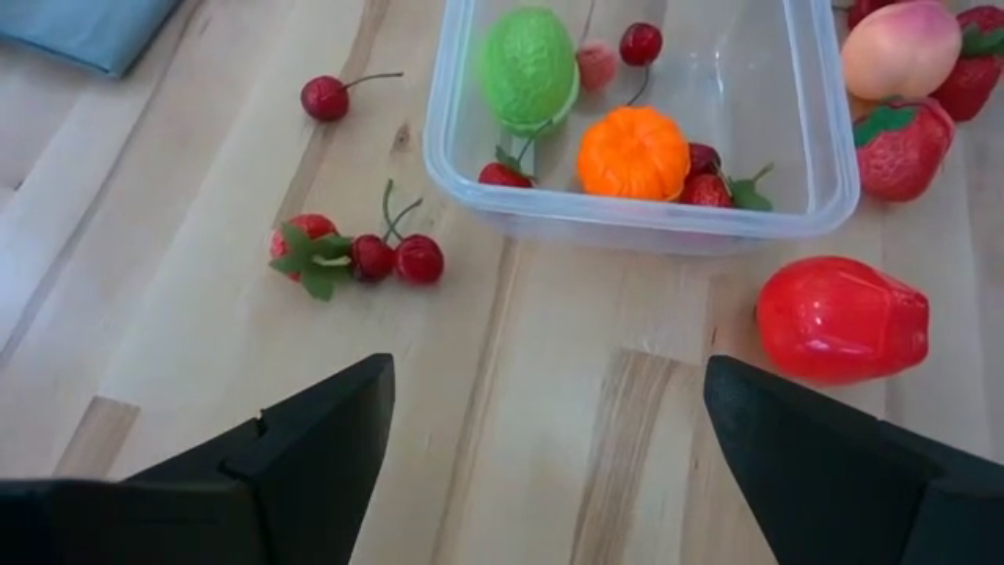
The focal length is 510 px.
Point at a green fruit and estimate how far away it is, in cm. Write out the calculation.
Position in the image: (527, 55)
Edges: (482, 78), (575, 61)
Size in pixels = √((575 − 482)² + (78 − 61)²) = 95 px
True size ≈ 4.6 cm
Depth = focal length × true size / size in pixels = 510 × 4.6 / 95 = 24.7 cm
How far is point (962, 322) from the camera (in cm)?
24.7
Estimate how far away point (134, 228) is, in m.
0.252
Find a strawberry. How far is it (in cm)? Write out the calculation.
Position in the image: (904, 134)
Edges: (902, 100), (907, 199)
Size in pixels = √((907 − 902)² + (199 − 100)²) = 99 px
True size ≈ 4.9 cm
Depth = focal length × true size / size in pixels = 510 × 4.9 / 99 = 25.2 cm
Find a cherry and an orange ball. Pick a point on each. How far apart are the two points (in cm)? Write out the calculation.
Cherry: at (419, 264), depth ≈ 23.2 cm
Orange ball: at (632, 164), depth ≈ 22.7 cm
Gap across the image ≈ 10.6 cm
Depth gap = 23.2 − 22.7 = 0.5 cm
Total distance = √(gap across the image² + depth gap²) = √(10.6² + 0.5²) = 10.6 cm
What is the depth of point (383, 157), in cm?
27.0
